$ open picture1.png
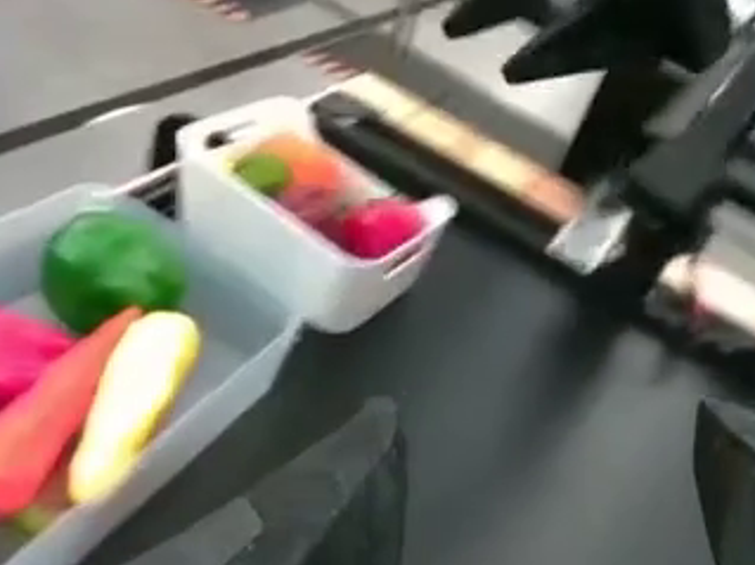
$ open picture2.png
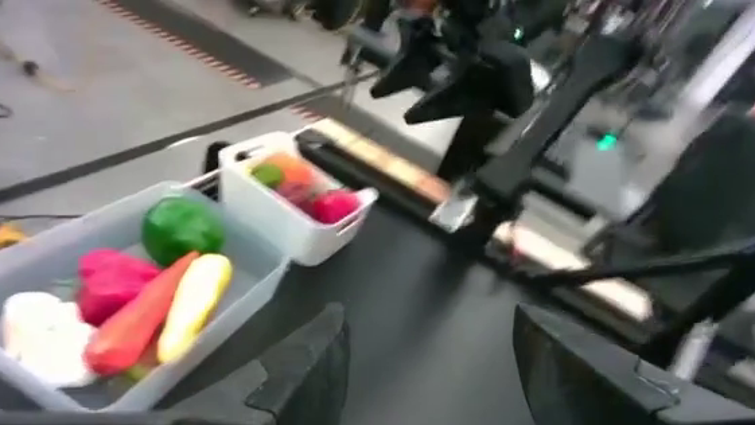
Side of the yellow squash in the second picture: left.
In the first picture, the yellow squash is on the left.
